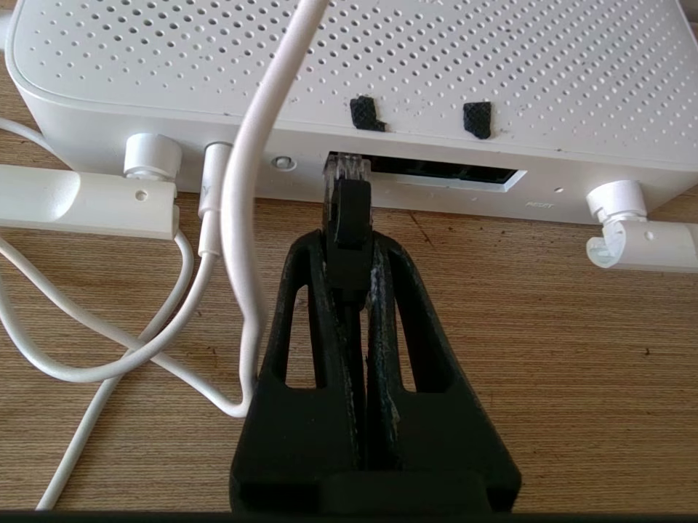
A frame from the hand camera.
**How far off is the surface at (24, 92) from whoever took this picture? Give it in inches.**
4.4 in.

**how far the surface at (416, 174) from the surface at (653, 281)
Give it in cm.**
9.6 cm.

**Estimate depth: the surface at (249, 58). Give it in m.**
0.127 m.

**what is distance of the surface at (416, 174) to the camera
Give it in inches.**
5.8 in.

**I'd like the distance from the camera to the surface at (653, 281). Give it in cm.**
17.4 cm.

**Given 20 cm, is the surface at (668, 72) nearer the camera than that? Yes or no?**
Yes.

